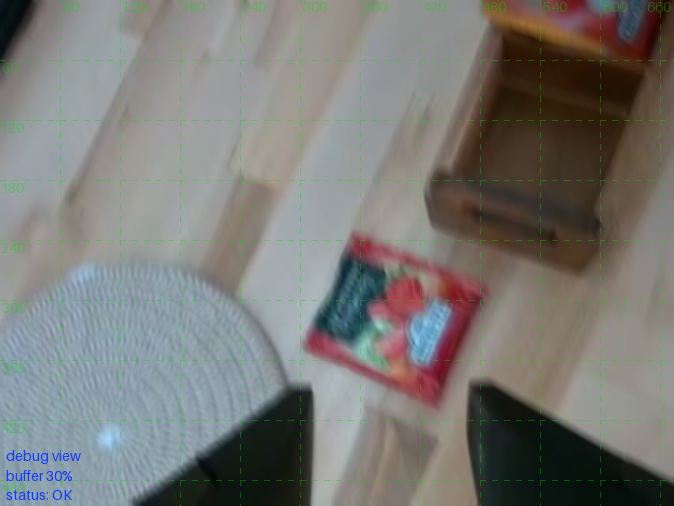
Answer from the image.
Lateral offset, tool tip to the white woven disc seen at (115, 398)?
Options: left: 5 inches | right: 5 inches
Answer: left: 5 inches
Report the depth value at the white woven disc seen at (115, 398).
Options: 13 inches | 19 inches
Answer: 13 inches
